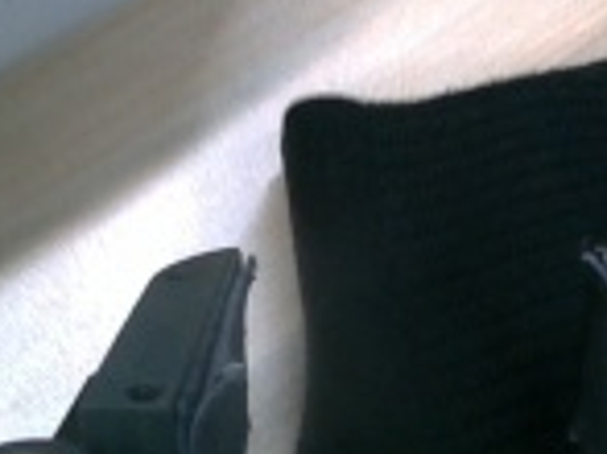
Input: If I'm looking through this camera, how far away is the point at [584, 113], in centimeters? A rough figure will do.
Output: 14 centimeters
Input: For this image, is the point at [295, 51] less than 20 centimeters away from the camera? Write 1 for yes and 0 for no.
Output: 1
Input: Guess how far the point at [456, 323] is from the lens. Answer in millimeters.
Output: 119 millimeters
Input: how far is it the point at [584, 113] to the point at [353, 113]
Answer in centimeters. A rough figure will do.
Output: 4 centimeters
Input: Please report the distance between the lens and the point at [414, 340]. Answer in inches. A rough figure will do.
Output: 5 inches
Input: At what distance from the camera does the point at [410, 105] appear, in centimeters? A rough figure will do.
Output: 14 centimeters
